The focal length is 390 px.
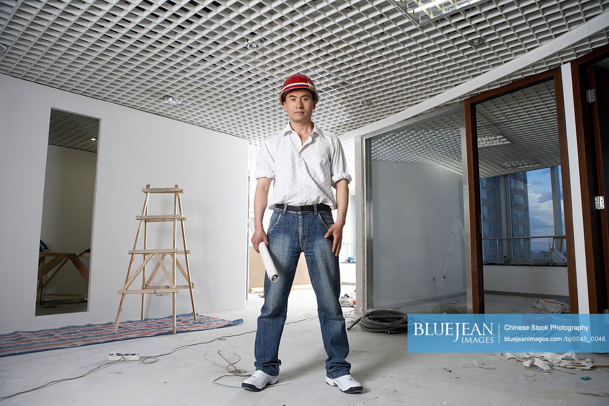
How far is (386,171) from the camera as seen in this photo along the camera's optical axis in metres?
4.84

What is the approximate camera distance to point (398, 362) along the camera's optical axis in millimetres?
2570

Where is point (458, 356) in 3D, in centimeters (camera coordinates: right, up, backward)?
(108, -108, -274)

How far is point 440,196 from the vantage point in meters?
4.14

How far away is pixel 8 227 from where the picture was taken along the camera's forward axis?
3.58 m

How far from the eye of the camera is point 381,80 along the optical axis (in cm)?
371

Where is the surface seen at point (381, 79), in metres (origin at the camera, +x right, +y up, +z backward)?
(0.73, 1.17, -3.69)

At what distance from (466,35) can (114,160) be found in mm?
3676

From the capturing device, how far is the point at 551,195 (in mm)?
6949

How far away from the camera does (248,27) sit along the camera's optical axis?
2.90 m

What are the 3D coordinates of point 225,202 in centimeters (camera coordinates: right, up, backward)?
(-106, 1, -524)

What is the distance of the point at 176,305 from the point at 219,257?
2.62 ft

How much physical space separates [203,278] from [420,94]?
11.0 feet

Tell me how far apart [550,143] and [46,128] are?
6266mm

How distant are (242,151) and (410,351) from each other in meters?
3.65

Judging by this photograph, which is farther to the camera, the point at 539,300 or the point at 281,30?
the point at 539,300

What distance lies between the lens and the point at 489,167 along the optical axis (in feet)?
22.6

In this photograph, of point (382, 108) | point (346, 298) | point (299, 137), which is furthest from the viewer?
point (346, 298)

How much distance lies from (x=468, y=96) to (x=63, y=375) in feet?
13.1

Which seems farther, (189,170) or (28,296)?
(189,170)

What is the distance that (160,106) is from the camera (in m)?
4.43

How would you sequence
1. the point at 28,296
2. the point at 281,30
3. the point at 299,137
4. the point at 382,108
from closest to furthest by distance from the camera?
the point at 299,137, the point at 281,30, the point at 28,296, the point at 382,108

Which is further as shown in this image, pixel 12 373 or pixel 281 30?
pixel 281 30
